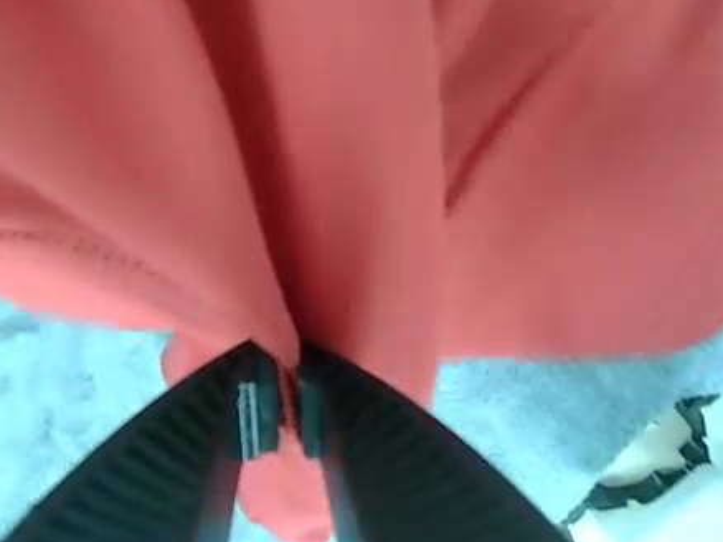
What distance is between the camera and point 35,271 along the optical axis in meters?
0.12

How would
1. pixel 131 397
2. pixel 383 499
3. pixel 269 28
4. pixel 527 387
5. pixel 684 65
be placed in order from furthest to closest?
pixel 527 387 → pixel 131 397 → pixel 684 65 → pixel 269 28 → pixel 383 499

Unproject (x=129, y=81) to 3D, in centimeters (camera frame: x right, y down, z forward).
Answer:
(-3.7, -3.0, 11.5)

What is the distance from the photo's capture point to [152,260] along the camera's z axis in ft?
0.42

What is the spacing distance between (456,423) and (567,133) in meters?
0.09

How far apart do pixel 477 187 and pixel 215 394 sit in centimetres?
6.9

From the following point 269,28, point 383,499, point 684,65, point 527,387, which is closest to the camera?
point 383,499

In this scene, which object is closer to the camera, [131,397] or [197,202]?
[197,202]

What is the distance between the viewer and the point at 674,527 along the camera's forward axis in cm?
20.2

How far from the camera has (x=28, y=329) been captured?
0.494ft

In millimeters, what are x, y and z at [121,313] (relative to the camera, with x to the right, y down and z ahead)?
(-46, 8, 141)

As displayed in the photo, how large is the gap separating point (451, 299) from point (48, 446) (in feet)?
0.32

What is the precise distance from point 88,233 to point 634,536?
16.7 cm

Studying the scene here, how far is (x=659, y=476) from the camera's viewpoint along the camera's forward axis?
0.773 feet

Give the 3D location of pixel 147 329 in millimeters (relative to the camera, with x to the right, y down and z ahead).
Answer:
(-43, 12, 150)

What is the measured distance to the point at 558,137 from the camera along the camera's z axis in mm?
151

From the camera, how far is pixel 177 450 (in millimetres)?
102

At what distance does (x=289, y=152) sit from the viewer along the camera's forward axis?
131 mm

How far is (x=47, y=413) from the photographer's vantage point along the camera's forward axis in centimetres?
16.5

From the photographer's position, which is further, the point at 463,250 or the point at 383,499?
the point at 463,250

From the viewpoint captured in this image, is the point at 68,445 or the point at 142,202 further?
the point at 68,445

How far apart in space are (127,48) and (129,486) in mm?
64

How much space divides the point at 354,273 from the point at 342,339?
0.047 ft
